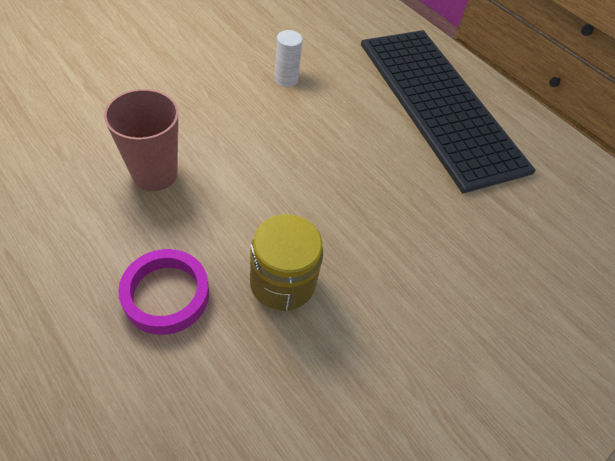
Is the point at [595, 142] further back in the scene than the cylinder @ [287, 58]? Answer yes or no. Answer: Yes
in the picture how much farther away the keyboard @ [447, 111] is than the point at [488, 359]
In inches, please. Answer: 8.5 inches
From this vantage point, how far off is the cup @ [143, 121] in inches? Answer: 26.6 inches
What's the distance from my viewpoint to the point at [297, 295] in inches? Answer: 23.0 inches
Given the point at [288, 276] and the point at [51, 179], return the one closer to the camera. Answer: The point at [288, 276]
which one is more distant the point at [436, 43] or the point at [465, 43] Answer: The point at [465, 43]
